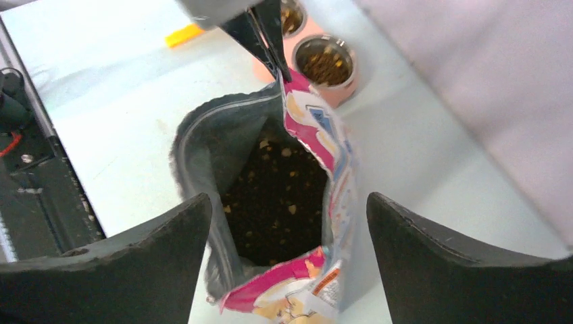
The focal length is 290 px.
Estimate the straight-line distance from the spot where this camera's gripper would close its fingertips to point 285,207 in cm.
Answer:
29.1

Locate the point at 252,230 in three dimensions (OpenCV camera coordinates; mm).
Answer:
(-50, 93, 400)

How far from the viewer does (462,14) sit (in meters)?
0.538

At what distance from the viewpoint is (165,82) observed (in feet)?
1.930

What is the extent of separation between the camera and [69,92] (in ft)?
1.832

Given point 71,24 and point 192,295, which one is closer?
point 192,295

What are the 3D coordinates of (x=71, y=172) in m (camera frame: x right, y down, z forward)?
(-0.387, 0.018, 0.513)

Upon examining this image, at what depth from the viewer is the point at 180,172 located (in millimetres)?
255

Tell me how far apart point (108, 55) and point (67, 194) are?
0.961 feet

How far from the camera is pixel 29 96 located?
547 mm

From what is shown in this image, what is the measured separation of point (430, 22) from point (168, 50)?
55.1 centimetres

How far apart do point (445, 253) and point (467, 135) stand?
659 millimetres

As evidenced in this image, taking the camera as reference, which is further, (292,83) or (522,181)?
(522,181)

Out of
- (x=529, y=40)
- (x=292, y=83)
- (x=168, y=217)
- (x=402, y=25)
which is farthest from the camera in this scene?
(x=402, y=25)

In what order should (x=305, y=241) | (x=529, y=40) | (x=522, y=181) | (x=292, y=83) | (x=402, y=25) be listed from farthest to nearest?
1. (x=402, y=25)
2. (x=522, y=181)
3. (x=529, y=40)
4. (x=305, y=241)
5. (x=292, y=83)

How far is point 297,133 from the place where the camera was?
0.820ft

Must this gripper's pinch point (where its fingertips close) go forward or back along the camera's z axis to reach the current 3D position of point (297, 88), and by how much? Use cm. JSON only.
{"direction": "forward", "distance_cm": 15.3}

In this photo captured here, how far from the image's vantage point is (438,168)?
1.944 ft

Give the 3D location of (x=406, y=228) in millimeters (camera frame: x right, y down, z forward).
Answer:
(39, 22, 97)

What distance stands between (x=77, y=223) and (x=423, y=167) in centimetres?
64.3

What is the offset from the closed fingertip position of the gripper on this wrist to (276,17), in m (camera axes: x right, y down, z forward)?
(-0.009, -0.131, 0.075)

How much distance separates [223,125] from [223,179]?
10.5 centimetres

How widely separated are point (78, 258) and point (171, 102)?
553 mm

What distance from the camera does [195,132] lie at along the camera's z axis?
27.6cm

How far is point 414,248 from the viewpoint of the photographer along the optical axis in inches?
3.59

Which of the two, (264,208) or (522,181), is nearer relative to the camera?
(264,208)

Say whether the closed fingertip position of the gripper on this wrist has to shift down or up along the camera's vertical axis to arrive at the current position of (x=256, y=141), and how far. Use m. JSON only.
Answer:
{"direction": "up", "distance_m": 0.049}
